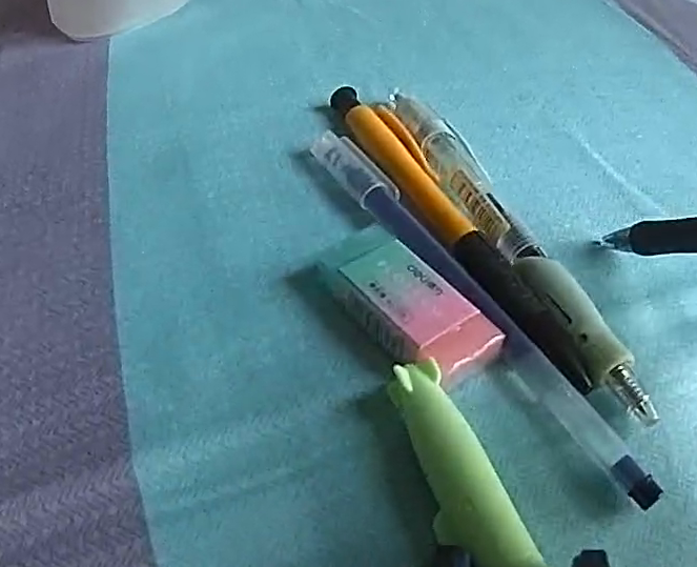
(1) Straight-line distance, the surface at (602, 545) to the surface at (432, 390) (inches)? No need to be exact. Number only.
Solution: 2
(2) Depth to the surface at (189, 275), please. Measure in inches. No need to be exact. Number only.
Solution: 7
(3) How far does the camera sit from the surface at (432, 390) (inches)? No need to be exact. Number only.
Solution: 5
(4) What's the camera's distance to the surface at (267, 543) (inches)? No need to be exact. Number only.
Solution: 5
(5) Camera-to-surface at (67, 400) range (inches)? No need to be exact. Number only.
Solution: 6
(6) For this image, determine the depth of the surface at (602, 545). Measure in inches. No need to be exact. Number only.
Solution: 5
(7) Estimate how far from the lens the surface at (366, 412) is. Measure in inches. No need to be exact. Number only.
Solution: 6
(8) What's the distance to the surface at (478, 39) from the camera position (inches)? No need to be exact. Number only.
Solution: 10
